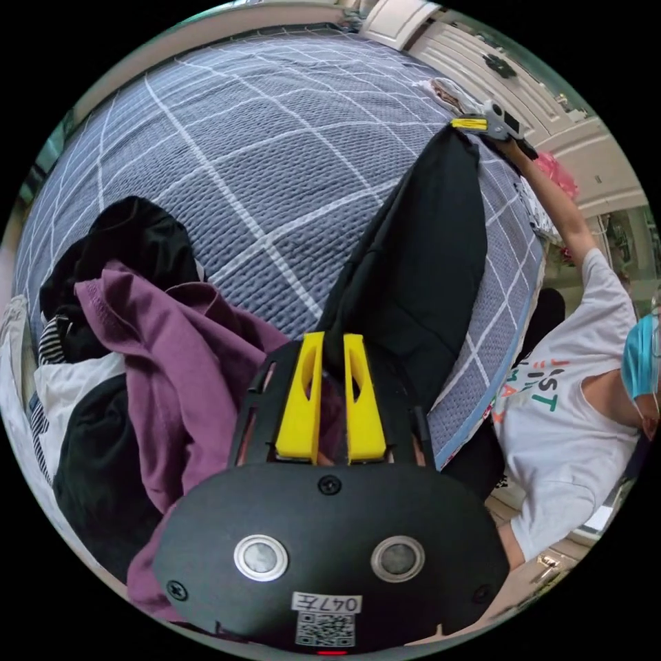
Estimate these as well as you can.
Looking at the point at (x=401, y=337) and the point at (x=463, y=234), the one further back is the point at (x=463, y=234).
Ranking the point at (x=306, y=303) and the point at (x=423, y=229) by depth, the farther comes out as the point at (x=423, y=229).
From where the picture was taken, the point at (x=271, y=241) is about 20 centimeters away.
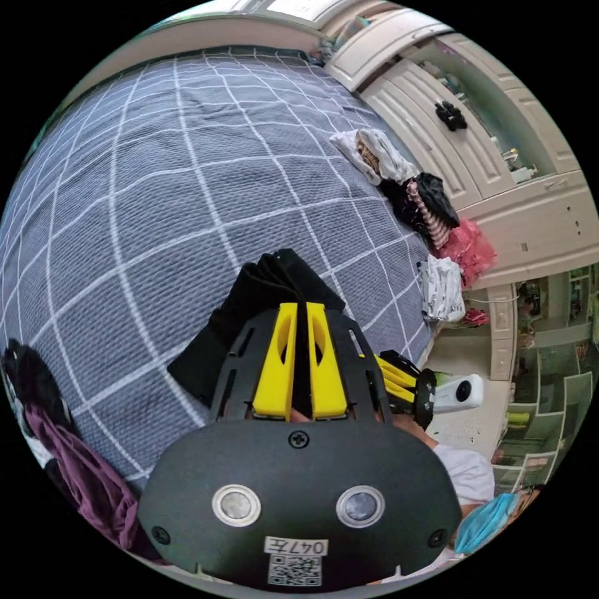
Looking at the point at (x=282, y=220) and the point at (x=382, y=189), the one further back is the point at (x=382, y=189).
Ranking the point at (x=446, y=266) and the point at (x=319, y=228) by depth, the farther comes out as the point at (x=446, y=266).
From where the picture was taken, the point at (x=336, y=186) is about 40 centimeters away.
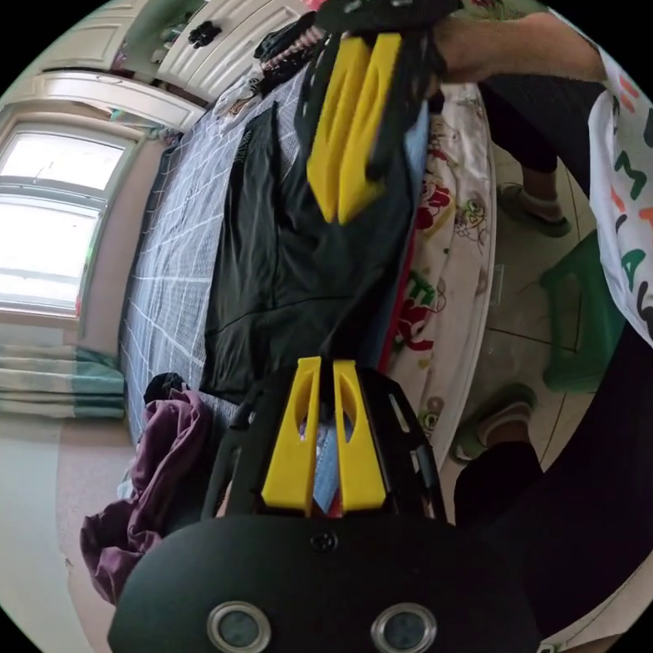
Looking at the point at (x=454, y=380) and the point at (x=116, y=355), the one further back is the point at (x=116, y=355).
Ranking the point at (x=146, y=488) and the point at (x=501, y=389) by depth, the farther comes out as the point at (x=501, y=389).
From where the picture was taken, the point at (x=135, y=321) is about 113 centimeters away.
